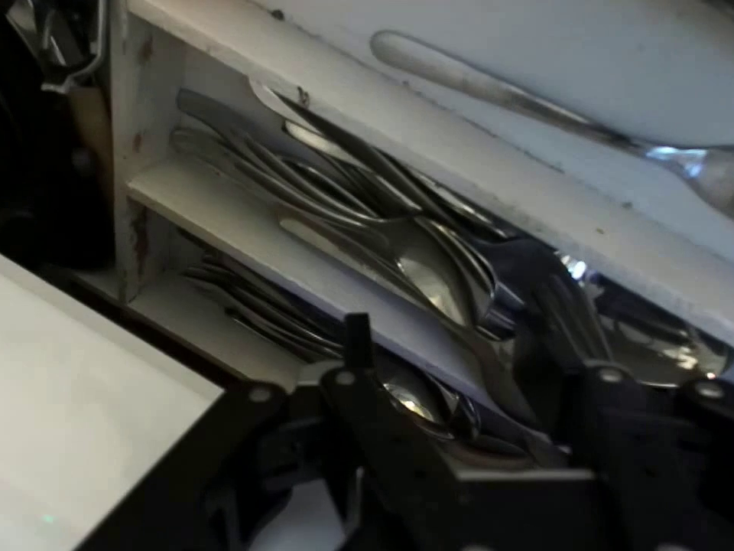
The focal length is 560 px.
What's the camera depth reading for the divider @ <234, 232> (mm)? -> around 244 millimeters
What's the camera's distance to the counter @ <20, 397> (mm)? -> around 127 millimeters
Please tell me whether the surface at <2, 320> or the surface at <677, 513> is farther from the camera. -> the surface at <2, 320>
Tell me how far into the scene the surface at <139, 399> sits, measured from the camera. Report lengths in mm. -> around 137 millimeters
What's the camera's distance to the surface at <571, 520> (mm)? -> around 87 millimeters
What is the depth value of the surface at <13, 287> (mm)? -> around 146 millimeters
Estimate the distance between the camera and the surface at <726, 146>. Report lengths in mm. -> around 182 millimeters
